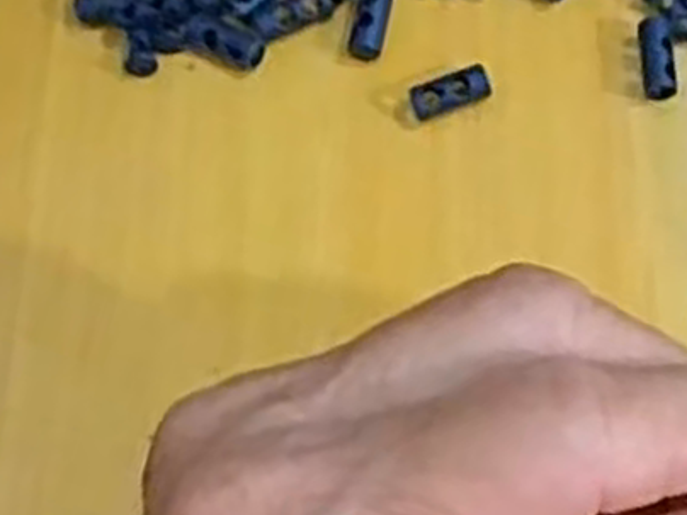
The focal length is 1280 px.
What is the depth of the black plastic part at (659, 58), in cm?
29.4
